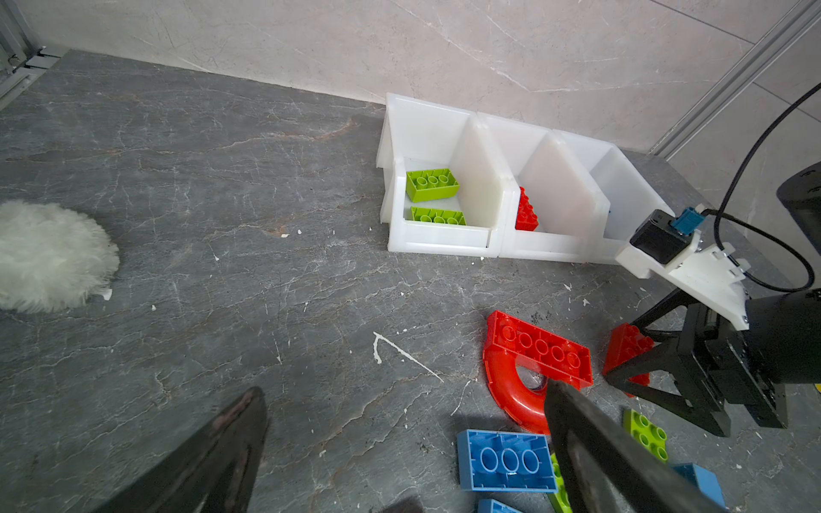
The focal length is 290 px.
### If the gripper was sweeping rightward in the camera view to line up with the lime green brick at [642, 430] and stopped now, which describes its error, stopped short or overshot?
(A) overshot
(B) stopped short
(B)

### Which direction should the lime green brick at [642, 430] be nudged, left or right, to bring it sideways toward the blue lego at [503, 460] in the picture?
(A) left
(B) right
(A)

